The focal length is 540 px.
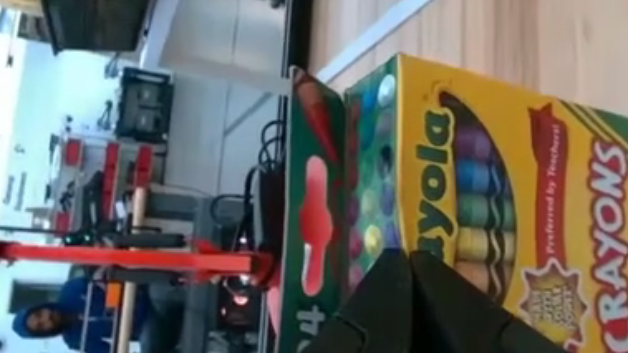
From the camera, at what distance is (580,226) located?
0.123 meters

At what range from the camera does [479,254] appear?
11.0cm

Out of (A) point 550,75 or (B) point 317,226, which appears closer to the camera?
(B) point 317,226

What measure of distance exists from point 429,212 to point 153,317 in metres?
2.819

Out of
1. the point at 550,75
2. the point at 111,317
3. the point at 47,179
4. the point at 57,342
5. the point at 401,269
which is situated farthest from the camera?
the point at 47,179

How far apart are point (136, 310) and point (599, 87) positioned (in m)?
2.808

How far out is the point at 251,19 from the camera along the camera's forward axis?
405.9cm

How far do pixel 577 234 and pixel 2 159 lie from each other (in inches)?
167.18

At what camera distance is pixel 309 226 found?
0.122 metres

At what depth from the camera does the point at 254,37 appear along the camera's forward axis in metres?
4.082

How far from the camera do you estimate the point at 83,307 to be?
3021 mm

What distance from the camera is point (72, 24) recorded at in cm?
33.8

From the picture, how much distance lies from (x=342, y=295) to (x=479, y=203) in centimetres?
3.6

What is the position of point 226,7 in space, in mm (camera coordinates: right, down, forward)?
(-645, -1260, 4089)

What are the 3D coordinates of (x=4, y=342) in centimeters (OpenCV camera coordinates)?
(-182.0, 98.0, 329.6)

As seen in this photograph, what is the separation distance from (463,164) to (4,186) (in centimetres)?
423.7

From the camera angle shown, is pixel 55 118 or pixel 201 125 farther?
pixel 201 125

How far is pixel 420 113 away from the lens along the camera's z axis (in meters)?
0.111

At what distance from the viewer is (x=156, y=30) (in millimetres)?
356

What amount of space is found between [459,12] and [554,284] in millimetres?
186

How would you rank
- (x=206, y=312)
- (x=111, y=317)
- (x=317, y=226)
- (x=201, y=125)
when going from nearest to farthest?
(x=317, y=226) → (x=206, y=312) → (x=111, y=317) → (x=201, y=125)

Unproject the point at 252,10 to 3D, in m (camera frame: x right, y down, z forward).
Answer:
(-0.444, -1.225, 4.040)

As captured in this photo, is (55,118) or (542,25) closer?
(542,25)
